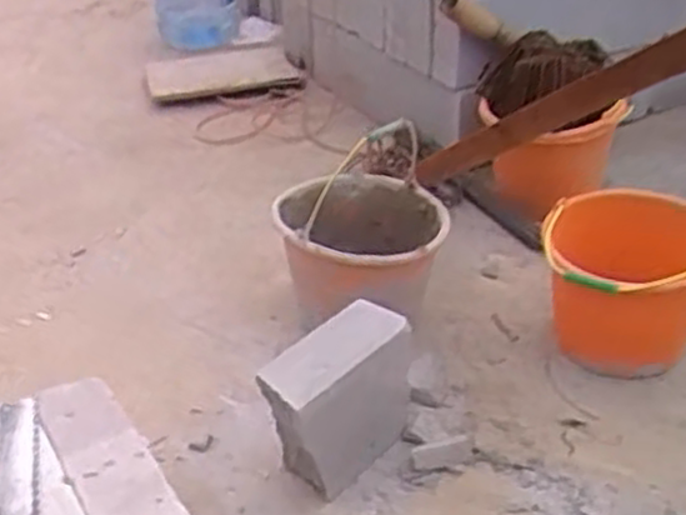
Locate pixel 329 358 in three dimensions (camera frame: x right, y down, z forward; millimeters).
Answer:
(-19, 140, 1316)

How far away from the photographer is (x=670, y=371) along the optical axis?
63.32 inches

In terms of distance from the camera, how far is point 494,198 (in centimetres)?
215.4

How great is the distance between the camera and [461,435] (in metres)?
1.453

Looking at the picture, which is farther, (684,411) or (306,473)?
(684,411)

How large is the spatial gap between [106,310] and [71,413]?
64.6 centimetres

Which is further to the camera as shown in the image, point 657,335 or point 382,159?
point 382,159

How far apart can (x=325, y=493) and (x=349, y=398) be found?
164mm

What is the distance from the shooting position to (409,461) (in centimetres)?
141.3

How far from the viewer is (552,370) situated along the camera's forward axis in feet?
5.251

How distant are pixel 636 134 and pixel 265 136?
97.5cm

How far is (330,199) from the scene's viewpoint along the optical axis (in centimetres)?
181.5

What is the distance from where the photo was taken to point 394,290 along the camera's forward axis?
178.3cm

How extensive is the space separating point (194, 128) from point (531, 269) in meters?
1.169

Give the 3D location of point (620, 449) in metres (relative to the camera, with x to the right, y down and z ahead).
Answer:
(0.421, 0.291, 1.451)

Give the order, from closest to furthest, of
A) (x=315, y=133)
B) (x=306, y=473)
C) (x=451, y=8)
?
(x=306, y=473) < (x=451, y=8) < (x=315, y=133)

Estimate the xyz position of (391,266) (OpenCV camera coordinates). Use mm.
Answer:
(78, 15, 1521)

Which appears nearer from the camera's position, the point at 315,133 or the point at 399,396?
the point at 399,396

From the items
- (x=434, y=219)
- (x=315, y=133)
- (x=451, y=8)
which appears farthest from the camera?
(x=315, y=133)

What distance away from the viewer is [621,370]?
159.6 cm

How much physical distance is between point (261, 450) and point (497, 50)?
1013 mm

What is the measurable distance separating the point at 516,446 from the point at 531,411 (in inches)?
2.89

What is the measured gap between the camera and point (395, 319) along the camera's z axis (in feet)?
4.410
